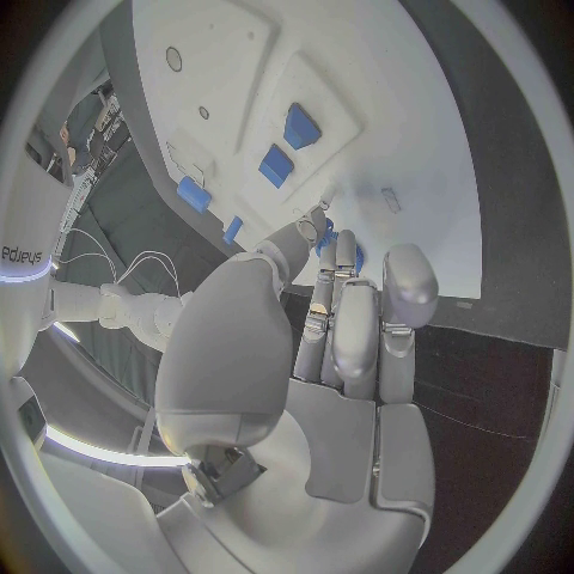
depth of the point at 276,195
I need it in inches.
~6.4 in
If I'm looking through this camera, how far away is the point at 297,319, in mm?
~1032 mm
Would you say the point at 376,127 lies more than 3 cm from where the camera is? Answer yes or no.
yes
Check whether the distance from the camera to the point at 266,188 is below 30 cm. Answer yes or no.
yes
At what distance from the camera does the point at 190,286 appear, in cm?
~100.4 cm
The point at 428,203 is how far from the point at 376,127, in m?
~0.054 m
